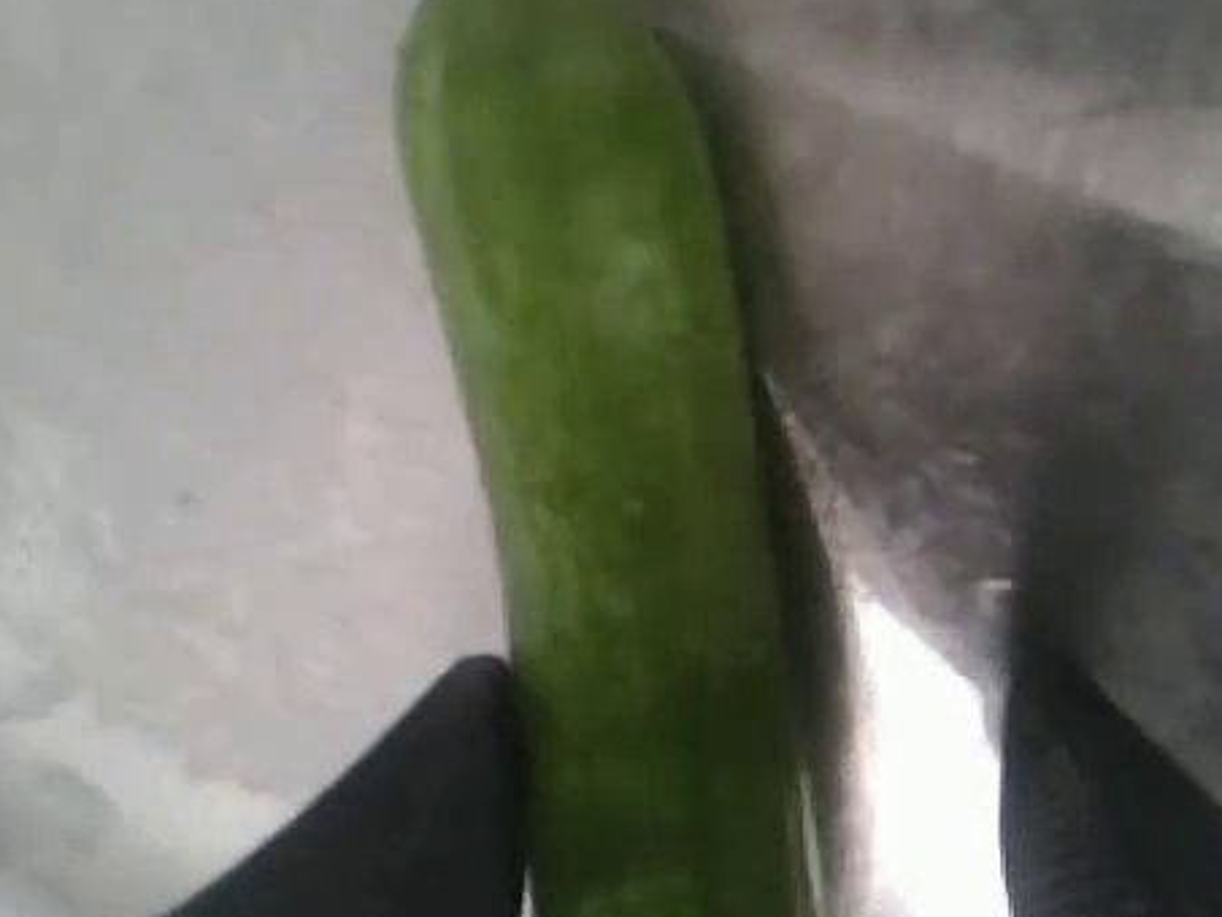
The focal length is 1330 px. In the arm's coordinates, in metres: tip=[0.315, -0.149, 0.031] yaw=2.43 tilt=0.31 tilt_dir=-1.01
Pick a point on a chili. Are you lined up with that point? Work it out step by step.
Chili: pixel (596, 463)
Where the gripper would land: (764, 754)
Offset right in the picture ≈ -0.009 m
Offset up in the picture ≈ 0.030 m
Picture right, in the arm's axes = (cos(yaw), sin(yaw)) = (cos(2.43), sin(2.43)) = (-0.757, 0.653)
Picture up, in the arm's axes = (-sin(yaw), cos(yaw)) = (-0.653, -0.757)
Move = offset right × picture right + offset up × picture up = -0.009 × (-0.757, 0.653) + 0.030 × (-0.653, -0.757) = (-0.013, -0.029) m
Target = tip + move = (0.315, -0.149) + (-0.013, -0.029) = (0.302, -0.178) m
Length of the move = √((-0.013)² + (-0.029)²) = 0.032 m
Lined up (within 0.02 m)? 0.032 ≥ 0.02, so no
